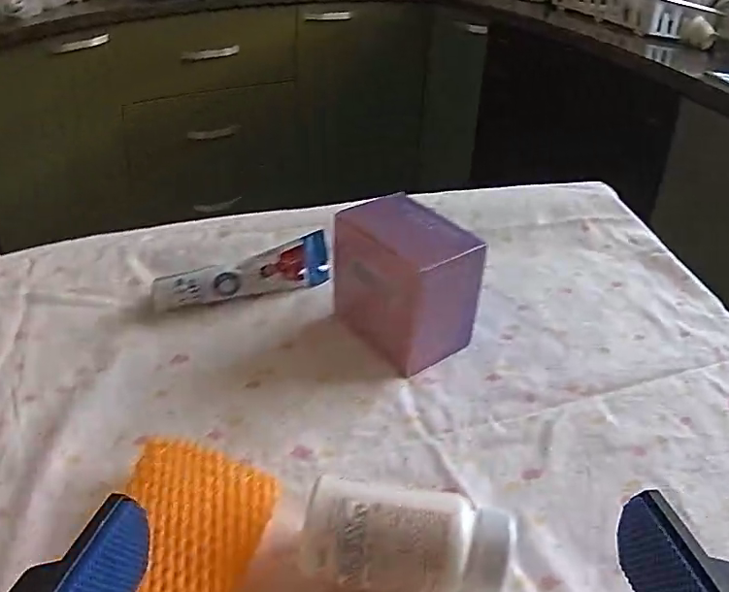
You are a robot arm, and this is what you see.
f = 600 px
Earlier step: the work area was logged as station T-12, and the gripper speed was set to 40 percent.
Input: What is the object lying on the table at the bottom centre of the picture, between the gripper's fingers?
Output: A white bottle
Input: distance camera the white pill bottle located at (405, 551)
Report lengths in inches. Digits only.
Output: 8.4
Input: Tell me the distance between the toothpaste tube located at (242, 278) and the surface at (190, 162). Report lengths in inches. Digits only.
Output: 49.2
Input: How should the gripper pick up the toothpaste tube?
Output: Grip it gently around the body so that the contents aren't squeezed out.
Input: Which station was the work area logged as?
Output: The work area was logged as station T-12.
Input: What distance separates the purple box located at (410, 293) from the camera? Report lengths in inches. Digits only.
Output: 12.7
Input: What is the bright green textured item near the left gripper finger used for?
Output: It's orange, not green, and its use isn't clear.
